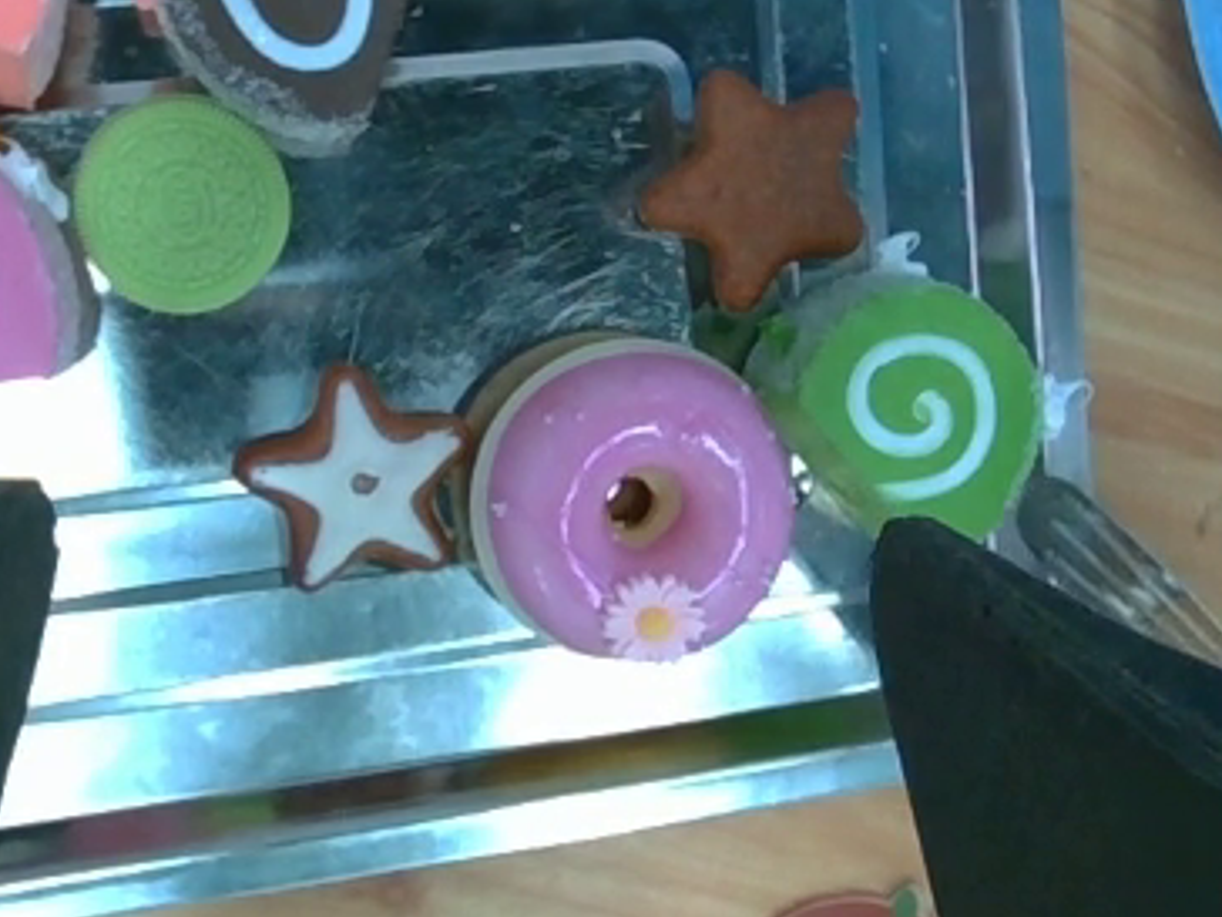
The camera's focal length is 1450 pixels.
Query: Rotate the picture so its left edge becomes the top. Is the brown star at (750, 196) now below or above the green disc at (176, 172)?
Result: below
Query: Where should a text box go to avoid covering the green disc, right or left?
Result: right
